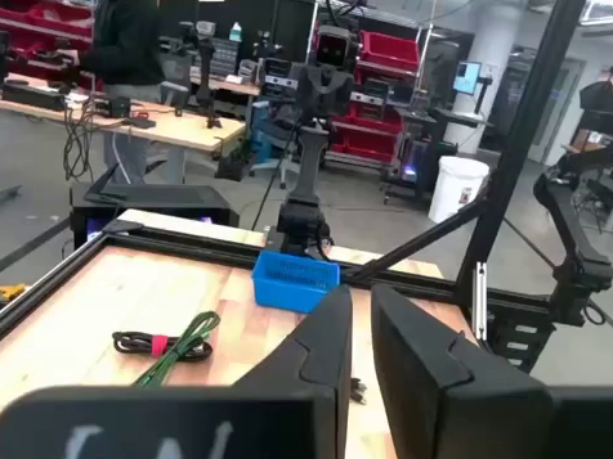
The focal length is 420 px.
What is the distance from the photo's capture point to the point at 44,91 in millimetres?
2005

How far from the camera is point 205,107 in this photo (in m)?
2.492

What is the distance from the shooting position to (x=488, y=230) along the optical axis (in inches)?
30.97

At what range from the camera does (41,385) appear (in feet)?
1.647

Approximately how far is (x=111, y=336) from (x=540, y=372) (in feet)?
7.483

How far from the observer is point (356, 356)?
0.650m

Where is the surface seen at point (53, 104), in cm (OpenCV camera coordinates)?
(-116.1, -57.4, 196.1)

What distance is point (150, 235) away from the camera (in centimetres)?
86.7

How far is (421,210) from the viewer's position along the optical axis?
425.0cm

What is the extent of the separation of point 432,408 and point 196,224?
0.966 m

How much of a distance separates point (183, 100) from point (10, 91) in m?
0.784

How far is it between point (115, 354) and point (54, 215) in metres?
2.528

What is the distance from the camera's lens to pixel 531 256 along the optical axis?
3.523m

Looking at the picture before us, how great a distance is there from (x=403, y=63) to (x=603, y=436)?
14.767 feet

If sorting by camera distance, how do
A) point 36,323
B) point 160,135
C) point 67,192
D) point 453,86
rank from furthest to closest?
point 453,86 → point 67,192 → point 160,135 → point 36,323

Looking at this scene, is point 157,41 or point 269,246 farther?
point 157,41

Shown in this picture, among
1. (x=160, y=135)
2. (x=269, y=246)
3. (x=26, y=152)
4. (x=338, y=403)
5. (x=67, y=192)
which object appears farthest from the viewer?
(x=26, y=152)

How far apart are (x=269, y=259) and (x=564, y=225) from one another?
0.659 meters

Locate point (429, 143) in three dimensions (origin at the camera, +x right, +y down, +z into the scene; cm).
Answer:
(122.4, -85.6, 409.1)

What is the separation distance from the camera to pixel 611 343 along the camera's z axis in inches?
100.46

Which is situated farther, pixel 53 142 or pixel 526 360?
pixel 53 142

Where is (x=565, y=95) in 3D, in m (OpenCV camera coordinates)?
(3.006, -1.552, 4.670)

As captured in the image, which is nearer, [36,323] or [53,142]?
[36,323]
